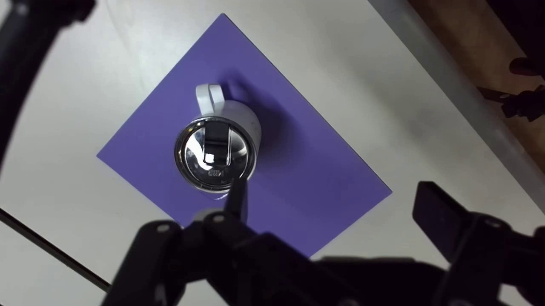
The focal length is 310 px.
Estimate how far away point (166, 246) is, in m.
0.10
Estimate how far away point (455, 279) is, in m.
0.08
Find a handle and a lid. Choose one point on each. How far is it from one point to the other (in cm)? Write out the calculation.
Handle: at (209, 92), depth ≈ 32.5 cm
Lid: at (214, 152), depth ≈ 32.8 cm
Gap across the image ≈ 6.3 cm
Depth gap = 32.8 - 32.5 = 0.3 cm
Total distance = √(gap across the image² + depth gap²) = √(6.3² + 0.3²) = 6.3 cm
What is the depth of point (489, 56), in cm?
89.8
